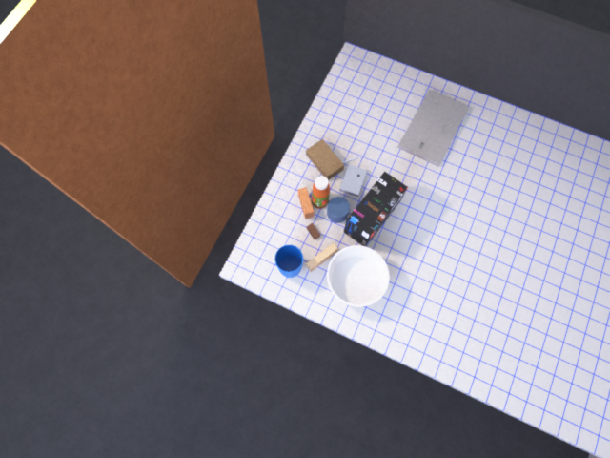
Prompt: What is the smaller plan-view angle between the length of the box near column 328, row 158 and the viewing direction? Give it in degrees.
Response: around 35°

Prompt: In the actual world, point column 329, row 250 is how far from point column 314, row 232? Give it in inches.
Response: around 2.8 inches

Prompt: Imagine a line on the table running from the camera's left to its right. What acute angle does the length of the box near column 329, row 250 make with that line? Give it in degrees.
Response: around 38°

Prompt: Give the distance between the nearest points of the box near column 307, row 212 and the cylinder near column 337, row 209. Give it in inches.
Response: around 1.4 inches

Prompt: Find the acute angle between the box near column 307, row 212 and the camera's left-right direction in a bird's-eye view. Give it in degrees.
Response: around 74°

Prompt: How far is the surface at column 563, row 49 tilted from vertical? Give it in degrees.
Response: around 0°

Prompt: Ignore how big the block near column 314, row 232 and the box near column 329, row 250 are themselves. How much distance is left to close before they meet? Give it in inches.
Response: around 1.6 inches

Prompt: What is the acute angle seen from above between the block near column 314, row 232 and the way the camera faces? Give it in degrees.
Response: around 32°

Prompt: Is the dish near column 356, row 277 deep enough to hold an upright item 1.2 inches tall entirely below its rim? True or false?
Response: true

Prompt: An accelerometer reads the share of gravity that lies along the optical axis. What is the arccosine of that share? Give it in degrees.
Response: around 18°

